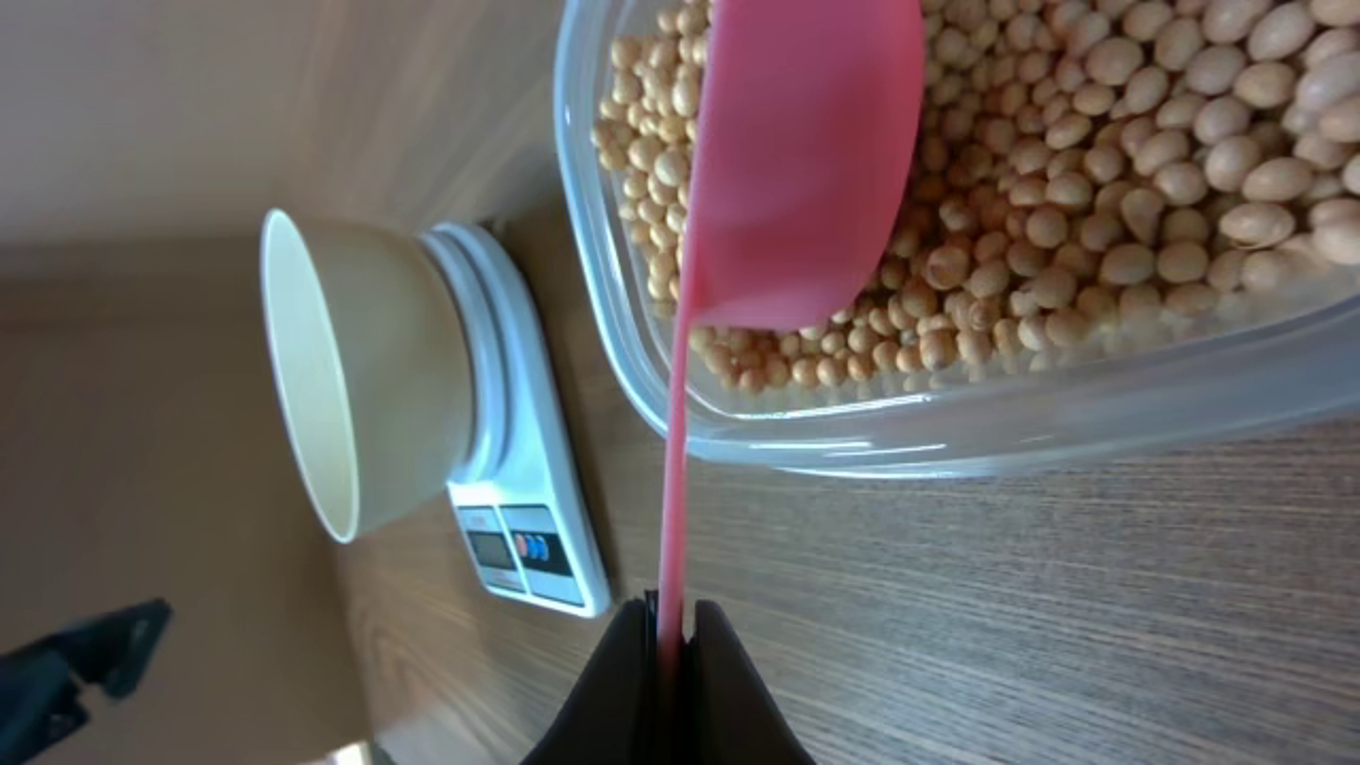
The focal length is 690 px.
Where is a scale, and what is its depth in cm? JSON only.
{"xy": [521, 519], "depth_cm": 36.7}
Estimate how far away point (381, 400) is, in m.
0.289
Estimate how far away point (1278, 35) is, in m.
0.090
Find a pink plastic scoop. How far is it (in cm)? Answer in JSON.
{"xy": [814, 77], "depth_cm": 9.8}
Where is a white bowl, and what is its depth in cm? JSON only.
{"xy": [362, 315], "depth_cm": 28.7}
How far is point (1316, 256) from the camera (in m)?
0.088
